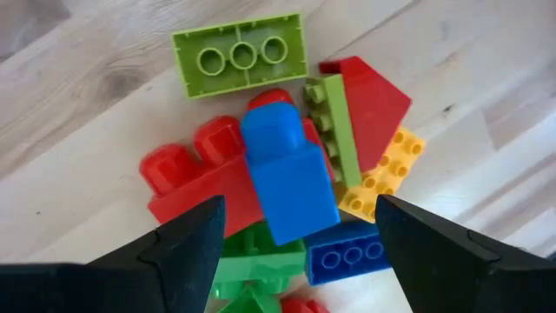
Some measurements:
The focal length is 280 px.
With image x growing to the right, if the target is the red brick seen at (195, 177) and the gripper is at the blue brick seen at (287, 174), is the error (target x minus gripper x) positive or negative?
negative
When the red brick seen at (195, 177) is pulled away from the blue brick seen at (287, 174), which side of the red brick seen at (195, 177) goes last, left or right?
right
